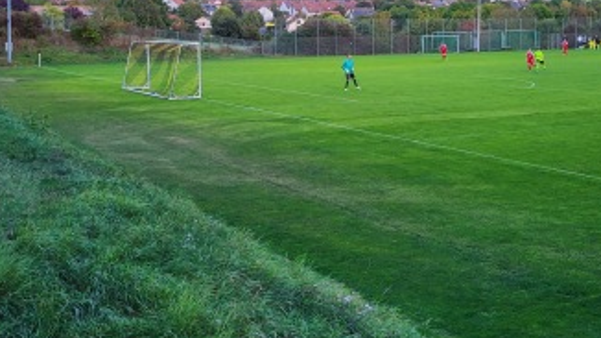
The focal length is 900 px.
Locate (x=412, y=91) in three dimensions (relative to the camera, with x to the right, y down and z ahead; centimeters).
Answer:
(447, -310, 3568)

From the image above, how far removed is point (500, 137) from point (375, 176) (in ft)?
19.6

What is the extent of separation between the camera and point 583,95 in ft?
107

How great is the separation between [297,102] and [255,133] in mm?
8384

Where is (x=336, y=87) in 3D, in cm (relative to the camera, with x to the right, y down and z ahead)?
(153, -345, 3803)

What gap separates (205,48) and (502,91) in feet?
127

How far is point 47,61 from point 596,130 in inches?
1867

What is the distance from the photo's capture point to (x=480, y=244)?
38.5 ft

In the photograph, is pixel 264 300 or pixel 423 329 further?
pixel 423 329

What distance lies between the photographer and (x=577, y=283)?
1005 cm

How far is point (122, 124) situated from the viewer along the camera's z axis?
26.0 meters

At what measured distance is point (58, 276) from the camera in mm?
6806

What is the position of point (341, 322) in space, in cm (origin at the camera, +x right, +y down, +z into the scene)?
(32, 118, 703)

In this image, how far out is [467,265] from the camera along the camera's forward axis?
35.7ft

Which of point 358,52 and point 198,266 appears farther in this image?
point 358,52

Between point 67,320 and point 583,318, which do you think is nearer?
point 67,320

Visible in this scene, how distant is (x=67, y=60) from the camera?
63.8m

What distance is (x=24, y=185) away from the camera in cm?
1108

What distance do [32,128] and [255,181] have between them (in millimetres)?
5343

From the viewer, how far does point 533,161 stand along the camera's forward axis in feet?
59.4

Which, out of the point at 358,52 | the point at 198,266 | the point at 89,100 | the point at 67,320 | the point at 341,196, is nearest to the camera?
the point at 67,320

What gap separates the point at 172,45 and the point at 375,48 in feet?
142

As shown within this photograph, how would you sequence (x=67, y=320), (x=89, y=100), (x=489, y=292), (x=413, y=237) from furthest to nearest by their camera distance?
(x=89, y=100) > (x=413, y=237) > (x=489, y=292) > (x=67, y=320)
